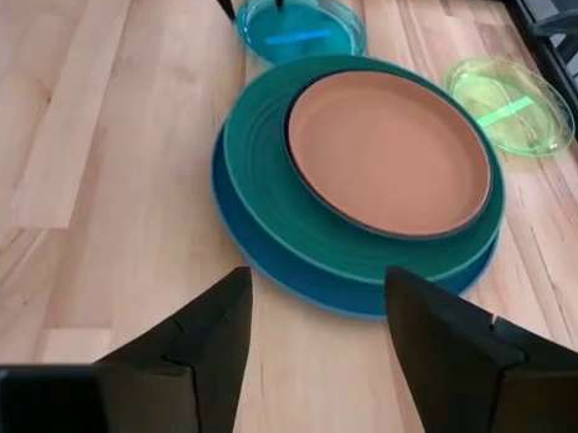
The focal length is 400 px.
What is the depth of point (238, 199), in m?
0.305
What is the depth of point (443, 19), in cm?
54.7
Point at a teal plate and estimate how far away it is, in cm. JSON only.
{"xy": [347, 251], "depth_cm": 29.6}
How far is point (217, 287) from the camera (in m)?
0.090
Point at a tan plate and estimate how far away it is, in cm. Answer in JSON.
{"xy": [386, 149], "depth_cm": 36.7}
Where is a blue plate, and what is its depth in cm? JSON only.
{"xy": [342, 295], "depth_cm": 29.7}
